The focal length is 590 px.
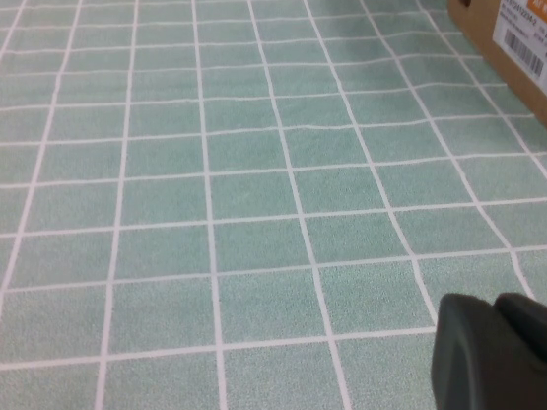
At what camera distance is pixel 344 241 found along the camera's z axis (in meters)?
0.294

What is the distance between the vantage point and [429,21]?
1.568 feet

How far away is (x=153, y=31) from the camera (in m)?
0.463

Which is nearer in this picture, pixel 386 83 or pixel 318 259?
pixel 318 259

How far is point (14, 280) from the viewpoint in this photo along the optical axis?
27.2 centimetres

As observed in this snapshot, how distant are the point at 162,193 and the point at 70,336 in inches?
3.79

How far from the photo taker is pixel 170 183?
325 mm

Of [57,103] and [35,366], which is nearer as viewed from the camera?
[35,366]

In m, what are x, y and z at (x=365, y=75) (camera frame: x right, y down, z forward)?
(0.063, -0.089, 0.415)

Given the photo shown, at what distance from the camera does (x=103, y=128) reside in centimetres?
36.4

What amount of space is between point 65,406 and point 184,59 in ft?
0.897

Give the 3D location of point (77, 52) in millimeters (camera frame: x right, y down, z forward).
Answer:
(-144, -112, 436)

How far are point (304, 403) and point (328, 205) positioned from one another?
11.5 cm

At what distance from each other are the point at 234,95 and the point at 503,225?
18.7 centimetres

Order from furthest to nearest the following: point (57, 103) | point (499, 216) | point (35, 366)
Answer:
point (57, 103), point (499, 216), point (35, 366)

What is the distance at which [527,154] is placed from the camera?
1.145 feet

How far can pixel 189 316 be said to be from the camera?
25.8 cm
